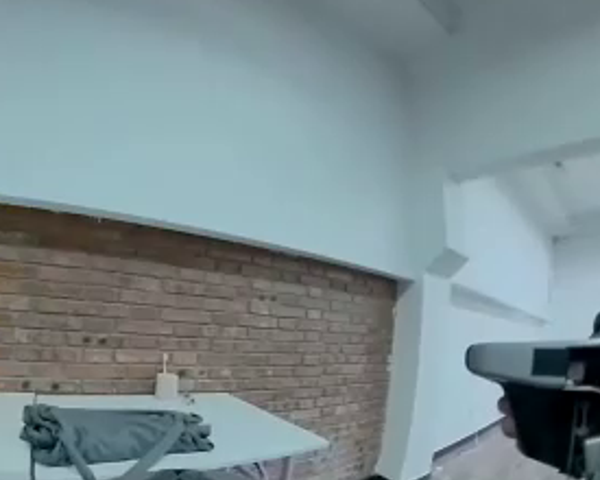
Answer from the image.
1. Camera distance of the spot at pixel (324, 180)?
Roughly 5.7 feet
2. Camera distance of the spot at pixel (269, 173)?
Roughly 4.9 feet
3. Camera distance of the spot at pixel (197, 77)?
Roughly 4.4 feet
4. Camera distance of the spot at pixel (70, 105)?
Roughly 3.1 feet
